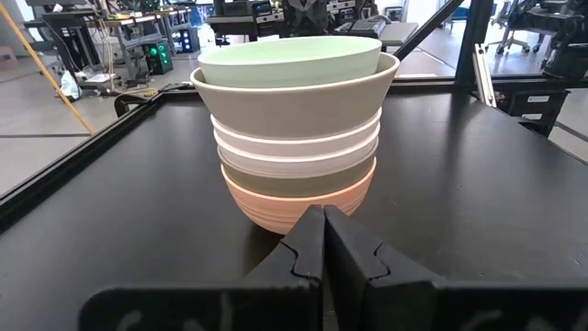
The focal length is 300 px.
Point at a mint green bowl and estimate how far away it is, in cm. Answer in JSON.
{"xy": [305, 61], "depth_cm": 18.3}
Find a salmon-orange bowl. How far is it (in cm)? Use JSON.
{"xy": [274, 211], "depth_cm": 22.8}
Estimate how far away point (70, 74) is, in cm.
417.1
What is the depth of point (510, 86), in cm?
71.6
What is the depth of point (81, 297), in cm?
25.8
